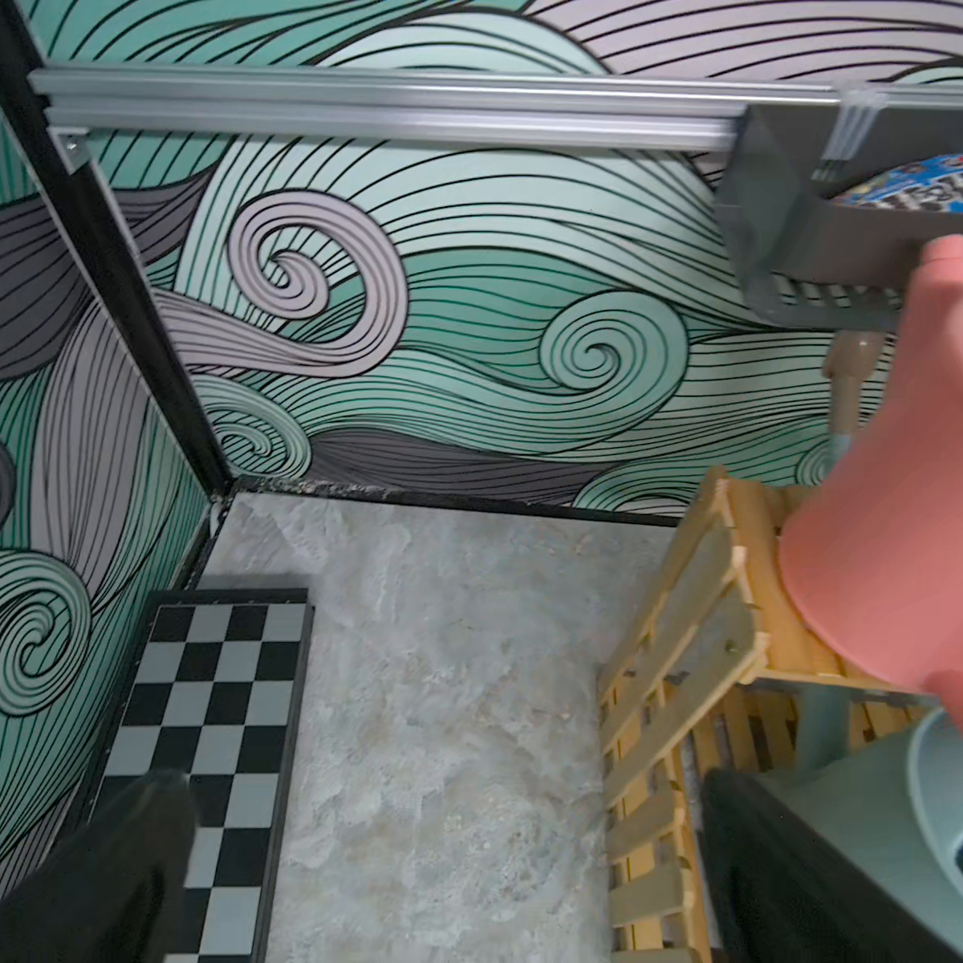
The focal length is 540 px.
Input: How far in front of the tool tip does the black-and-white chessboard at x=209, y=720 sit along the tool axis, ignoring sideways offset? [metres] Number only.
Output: 0.264
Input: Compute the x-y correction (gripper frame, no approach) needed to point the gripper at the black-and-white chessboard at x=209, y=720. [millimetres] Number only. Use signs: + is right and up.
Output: (-198, -281)
